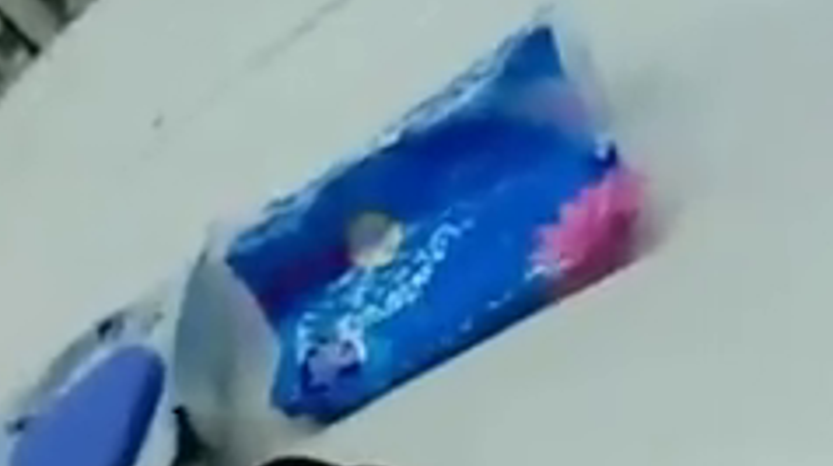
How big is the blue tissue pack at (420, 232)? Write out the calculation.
Real size ~ 12.6 cm
Edges: (266, 321), (603, 128)
Size in pixels = sqrt((603 - 266)**2 + (321 - 128)**2) = 388 px
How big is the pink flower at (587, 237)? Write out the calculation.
Real size ~ 3.5 cm
Edges: (543, 275), (640, 194)
Size in pixels = sqrt((640 - 543)**2 + (275 - 194)**2) = 126 px
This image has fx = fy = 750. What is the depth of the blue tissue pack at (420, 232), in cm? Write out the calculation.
Distance from the camera = focal length * real size / size in pixels = 750 * 12.6 / 388 = 24.4 cm
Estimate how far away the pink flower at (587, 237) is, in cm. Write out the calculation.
Distance from the camera = focal length * real size / size in pixels = 750 * 3.5 / 126 = 20.8 cm
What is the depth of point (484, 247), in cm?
22.1
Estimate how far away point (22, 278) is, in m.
0.457
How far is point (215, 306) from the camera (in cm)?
27.5
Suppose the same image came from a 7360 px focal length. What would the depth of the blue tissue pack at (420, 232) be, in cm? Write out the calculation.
Distance from the camera = focal length * real size / size in pixels = 7360 * 12.6 / 388 = 239.0 cm
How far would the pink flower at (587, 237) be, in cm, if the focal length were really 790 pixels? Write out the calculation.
Distance from the camera = focal length * real size / size in pixels = 790 * 3.5 / 126 = 21.9 cm
